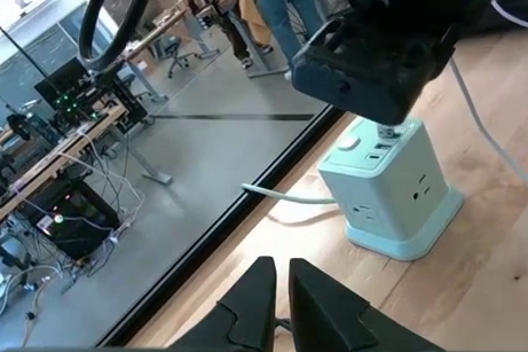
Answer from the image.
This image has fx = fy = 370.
> What distance separates the white power strip @ x=396, y=198 from the camera? (Unit: mm) Just the number.
269
> side-to-side offset of the white power strip @ x=396, y=198 from fingertips
(Unit: mm) Just the number. Positive means right.
98
